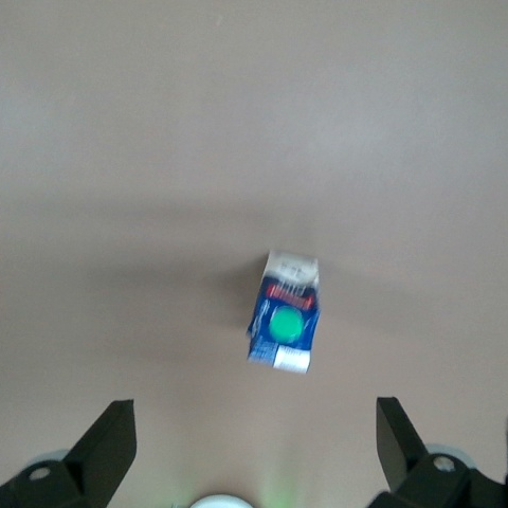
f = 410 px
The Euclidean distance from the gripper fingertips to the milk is 28 centimeters.
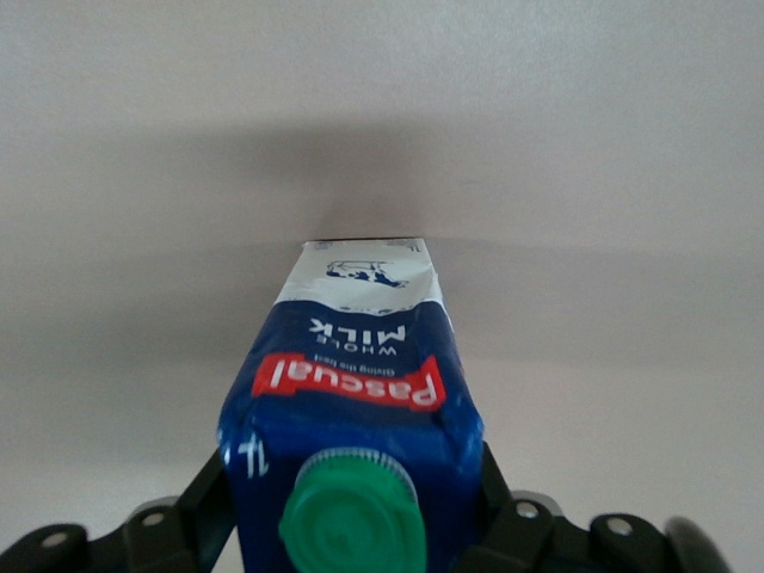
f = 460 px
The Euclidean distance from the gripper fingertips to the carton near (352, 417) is 6 centimeters.
